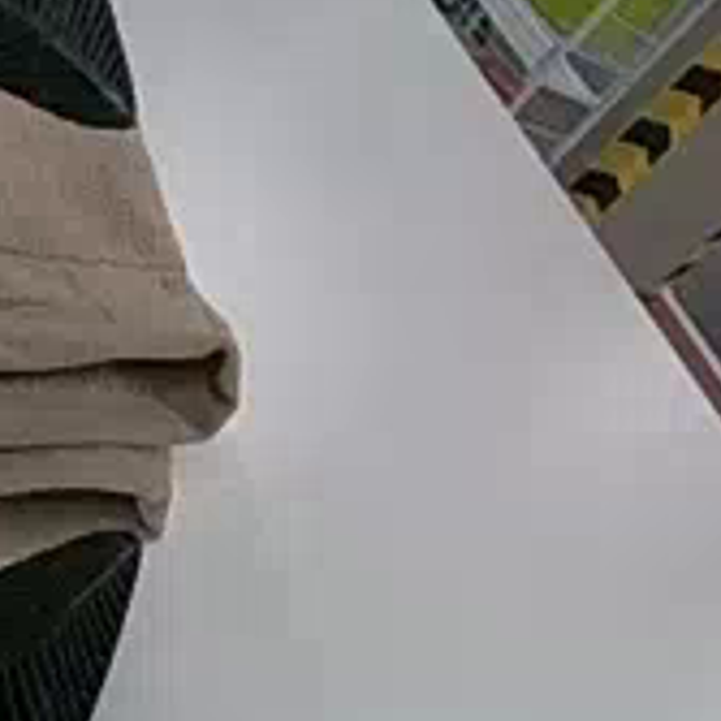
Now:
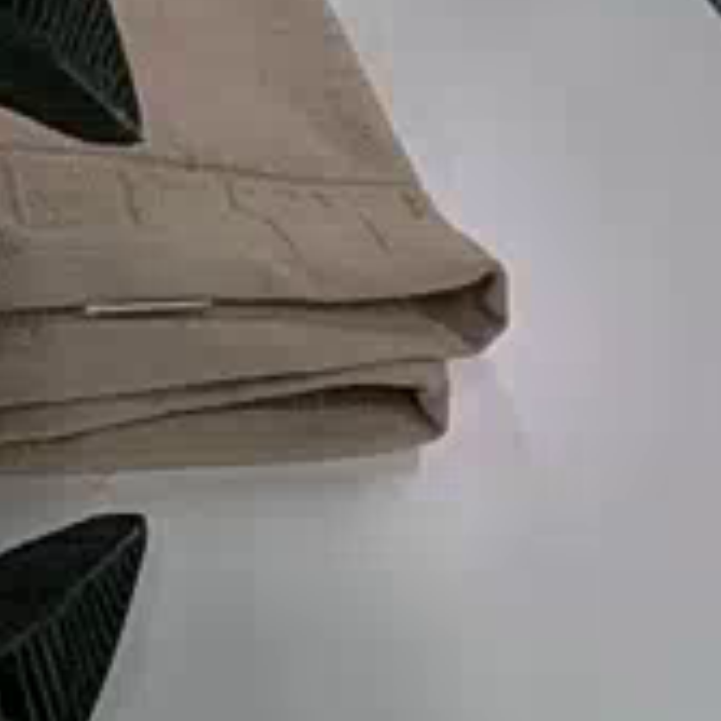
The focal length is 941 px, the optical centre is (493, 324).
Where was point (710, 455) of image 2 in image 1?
[323, 249]
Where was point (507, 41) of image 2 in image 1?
out of view
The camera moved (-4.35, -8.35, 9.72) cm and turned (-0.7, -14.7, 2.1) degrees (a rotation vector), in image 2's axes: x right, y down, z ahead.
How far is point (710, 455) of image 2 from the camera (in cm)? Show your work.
Same point in image 1: (323, 249)
Lens distortion: small
With the camera's turn undone = (323, 249) rotated by (0.7, 14.7, -2.1) degrees = (563, 240)
Shift in y = 240 - 455 = -215 px
Pixels from centre = 240 - 324 = -84 px
Depth = (focal length * move down - pixels from centre * move ahead) / shift = (941 * (-8.35) - (-84) * 9.72) / (-215) = (-7857.35 - (-816.48)) / (-215) = -7040.87 / (-215) = 32.7 cm
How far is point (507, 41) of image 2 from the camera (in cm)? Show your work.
Same point in image 1: out of view, so can't triangulate
Depth: about 47.6 cm
